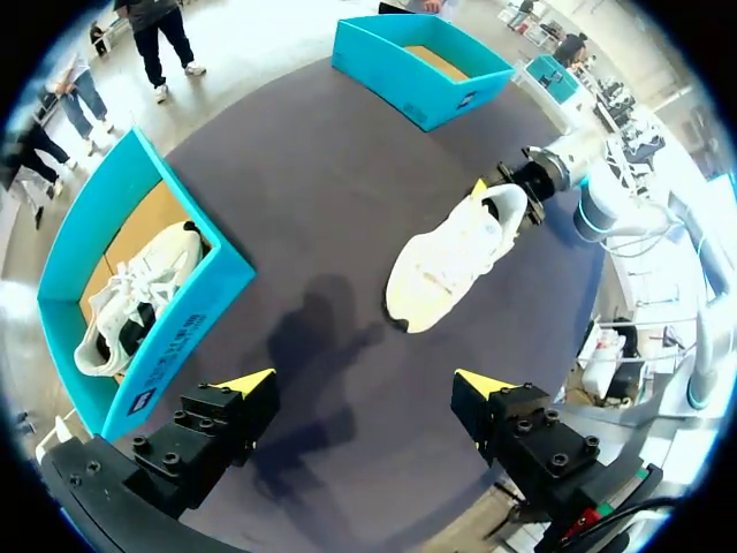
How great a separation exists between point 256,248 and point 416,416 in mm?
357

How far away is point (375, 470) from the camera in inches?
12.50

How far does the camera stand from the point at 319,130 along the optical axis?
0.370m

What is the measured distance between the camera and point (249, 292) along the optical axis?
317 millimetres

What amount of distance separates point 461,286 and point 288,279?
0.235 metres

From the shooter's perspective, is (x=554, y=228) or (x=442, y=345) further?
(x=554, y=228)

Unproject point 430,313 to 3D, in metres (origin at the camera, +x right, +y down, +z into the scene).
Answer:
(0.081, 0.041, 0.304)

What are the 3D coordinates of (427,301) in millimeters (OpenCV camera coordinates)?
(78, 24, 304)

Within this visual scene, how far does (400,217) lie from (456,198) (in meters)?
0.124

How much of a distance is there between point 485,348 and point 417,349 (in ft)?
0.440

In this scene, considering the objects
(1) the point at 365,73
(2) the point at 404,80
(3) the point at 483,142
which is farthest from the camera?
(3) the point at 483,142

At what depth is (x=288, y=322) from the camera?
32.4cm

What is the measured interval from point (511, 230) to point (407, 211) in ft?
0.565

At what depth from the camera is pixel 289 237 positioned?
0.338 meters

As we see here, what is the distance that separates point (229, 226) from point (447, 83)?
1.375 feet

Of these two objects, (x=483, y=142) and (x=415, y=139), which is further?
(x=483, y=142)

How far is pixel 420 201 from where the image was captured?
38.9 cm

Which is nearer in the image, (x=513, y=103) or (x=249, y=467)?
(x=249, y=467)

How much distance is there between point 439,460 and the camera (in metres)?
0.340

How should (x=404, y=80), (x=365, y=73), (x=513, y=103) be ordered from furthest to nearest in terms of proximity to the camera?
1. (x=513, y=103)
2. (x=365, y=73)
3. (x=404, y=80)

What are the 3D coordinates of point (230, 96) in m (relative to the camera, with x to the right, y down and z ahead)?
(-0.899, -1.228, 1.064)

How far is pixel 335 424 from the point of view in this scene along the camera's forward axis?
317 mm

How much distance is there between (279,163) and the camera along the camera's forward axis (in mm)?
349
